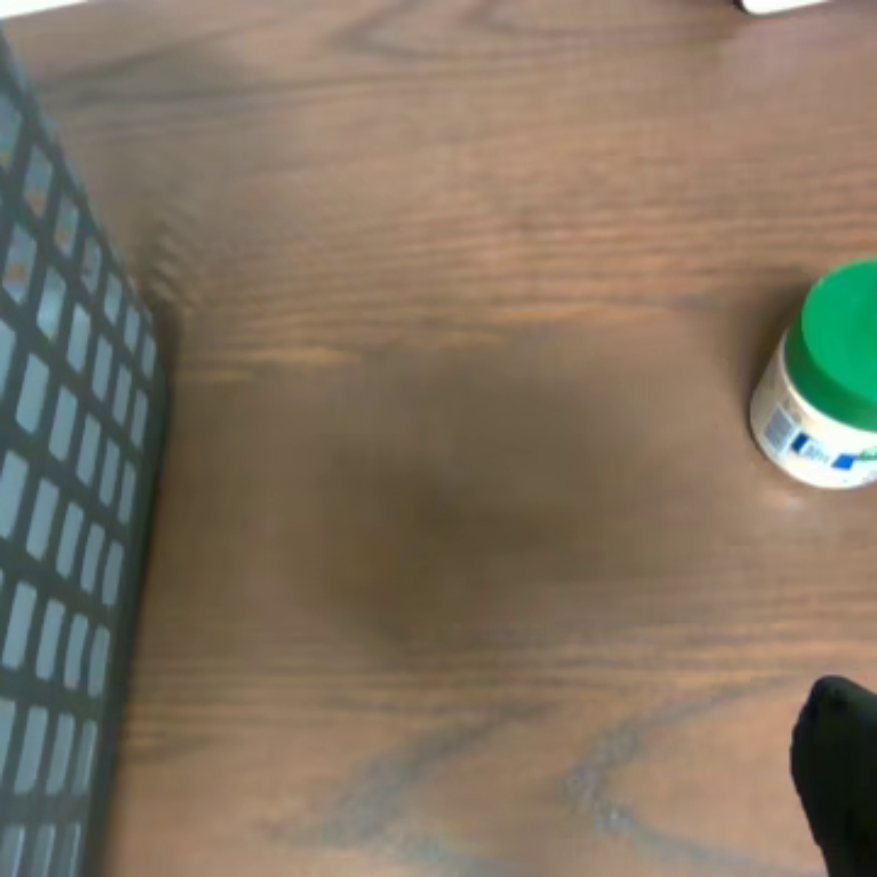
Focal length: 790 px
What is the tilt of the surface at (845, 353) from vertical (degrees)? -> 87
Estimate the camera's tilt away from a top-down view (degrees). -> 25
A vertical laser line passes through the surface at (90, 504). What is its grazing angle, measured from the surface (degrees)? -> 8
